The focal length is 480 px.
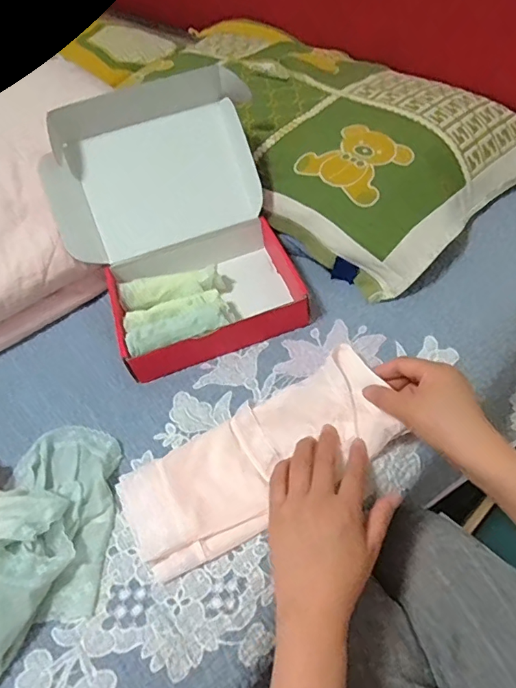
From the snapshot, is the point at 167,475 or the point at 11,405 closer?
the point at 167,475

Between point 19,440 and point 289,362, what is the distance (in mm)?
282

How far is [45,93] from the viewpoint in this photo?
0.646 meters

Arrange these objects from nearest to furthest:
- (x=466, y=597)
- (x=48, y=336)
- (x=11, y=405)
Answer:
(x=466, y=597) → (x=11, y=405) → (x=48, y=336)

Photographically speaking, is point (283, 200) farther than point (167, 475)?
Yes

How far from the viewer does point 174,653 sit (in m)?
0.364

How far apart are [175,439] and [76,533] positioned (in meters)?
0.117

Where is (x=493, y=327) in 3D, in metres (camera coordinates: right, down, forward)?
(0.254, -0.018, 0.520)

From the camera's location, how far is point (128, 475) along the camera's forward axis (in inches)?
16.97

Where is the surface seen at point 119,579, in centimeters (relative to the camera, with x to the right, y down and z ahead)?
(-11.2, 19.0, 39.0)

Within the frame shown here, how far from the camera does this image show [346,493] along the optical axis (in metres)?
0.394

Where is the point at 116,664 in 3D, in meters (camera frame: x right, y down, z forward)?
(-0.103, 0.235, 0.354)

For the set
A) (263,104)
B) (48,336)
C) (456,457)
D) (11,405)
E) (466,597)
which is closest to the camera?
(456,457)

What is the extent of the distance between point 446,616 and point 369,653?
79mm

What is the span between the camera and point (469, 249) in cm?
58.4

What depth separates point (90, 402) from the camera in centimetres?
49.9

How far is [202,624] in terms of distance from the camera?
14.69 inches

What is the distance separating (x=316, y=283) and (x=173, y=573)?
0.348 meters

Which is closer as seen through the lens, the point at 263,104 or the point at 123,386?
the point at 123,386

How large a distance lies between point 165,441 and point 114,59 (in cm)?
69.1

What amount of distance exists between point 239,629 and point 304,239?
40.8cm

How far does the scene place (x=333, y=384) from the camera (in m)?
0.469

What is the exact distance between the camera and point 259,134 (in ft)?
1.996
